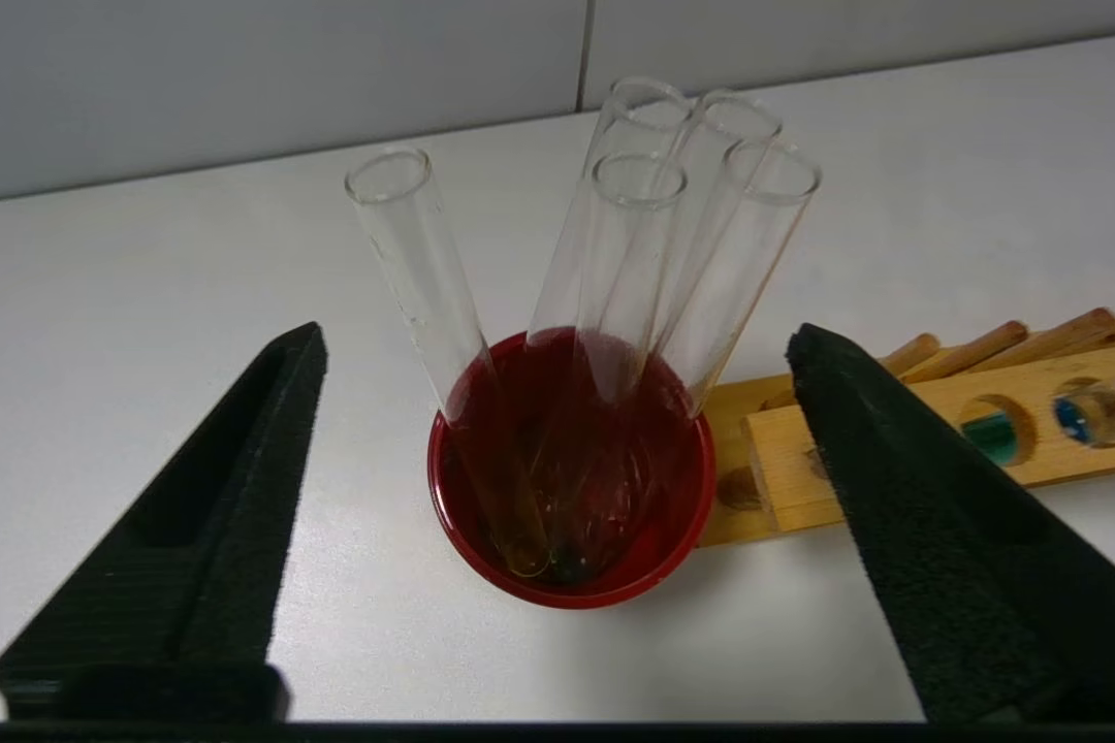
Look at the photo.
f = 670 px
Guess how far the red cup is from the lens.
19.4 centimetres
